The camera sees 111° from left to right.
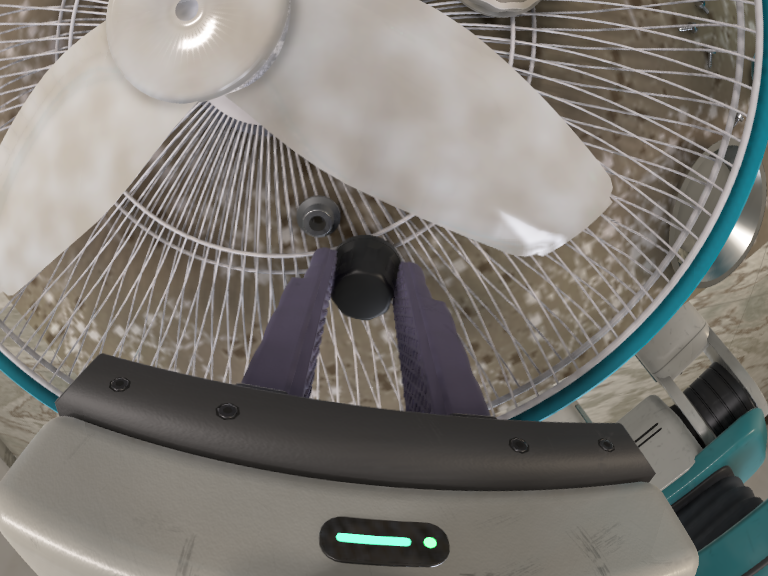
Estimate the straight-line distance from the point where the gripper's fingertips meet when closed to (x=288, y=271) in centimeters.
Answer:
5.3

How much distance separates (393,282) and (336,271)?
2.9 cm

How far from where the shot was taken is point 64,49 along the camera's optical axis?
15.0 cm

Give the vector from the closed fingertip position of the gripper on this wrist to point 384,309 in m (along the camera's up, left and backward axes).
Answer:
(-0.017, -0.010, 0.007)

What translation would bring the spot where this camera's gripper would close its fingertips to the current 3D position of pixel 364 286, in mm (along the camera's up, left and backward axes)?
(-5, 0, 14)

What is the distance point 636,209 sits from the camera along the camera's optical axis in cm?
23.0

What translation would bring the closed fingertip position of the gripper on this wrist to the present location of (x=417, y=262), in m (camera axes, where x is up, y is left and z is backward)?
(0.009, -0.030, -0.031)

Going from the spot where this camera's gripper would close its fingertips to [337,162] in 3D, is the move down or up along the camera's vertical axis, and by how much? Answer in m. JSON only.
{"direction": "up", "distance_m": 0.051}

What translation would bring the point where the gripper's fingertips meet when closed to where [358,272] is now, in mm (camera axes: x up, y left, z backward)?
(1, 2, 18)

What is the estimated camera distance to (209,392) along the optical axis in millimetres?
71

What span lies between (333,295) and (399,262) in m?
0.041

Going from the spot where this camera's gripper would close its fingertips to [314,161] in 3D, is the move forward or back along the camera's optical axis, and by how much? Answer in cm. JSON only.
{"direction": "back", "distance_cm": 3.3}

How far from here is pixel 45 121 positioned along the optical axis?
129mm

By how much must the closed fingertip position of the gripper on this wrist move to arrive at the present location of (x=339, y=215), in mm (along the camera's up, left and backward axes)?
(33, 14, -1)

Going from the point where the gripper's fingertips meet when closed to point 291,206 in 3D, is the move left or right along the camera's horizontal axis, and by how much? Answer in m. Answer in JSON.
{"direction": "left", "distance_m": 0.043}

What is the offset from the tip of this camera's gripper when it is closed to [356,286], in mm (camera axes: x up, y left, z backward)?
(-5, 4, 14)

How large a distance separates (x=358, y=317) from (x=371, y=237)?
0.141 feet

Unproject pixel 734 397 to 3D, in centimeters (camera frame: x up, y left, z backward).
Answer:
(-16.0, -51.2, -40.0)

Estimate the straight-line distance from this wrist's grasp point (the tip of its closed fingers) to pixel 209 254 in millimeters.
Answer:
100

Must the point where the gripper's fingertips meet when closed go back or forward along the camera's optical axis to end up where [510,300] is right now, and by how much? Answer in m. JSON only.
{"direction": "forward", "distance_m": 0.050}
